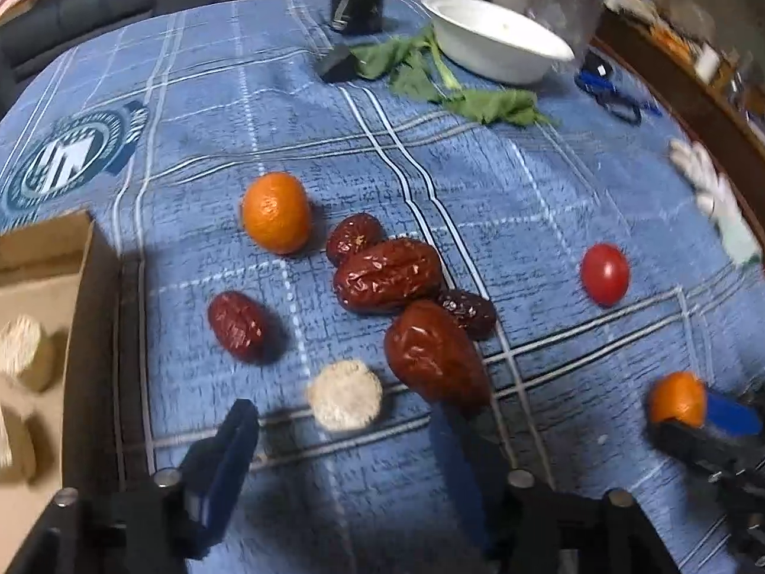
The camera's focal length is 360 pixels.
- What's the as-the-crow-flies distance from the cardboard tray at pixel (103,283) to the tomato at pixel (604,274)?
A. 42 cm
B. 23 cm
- B. 23 cm
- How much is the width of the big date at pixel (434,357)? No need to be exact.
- 3 cm
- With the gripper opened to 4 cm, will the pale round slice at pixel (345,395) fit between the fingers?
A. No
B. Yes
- B. Yes
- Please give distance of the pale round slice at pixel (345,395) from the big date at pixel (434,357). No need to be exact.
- 3 cm
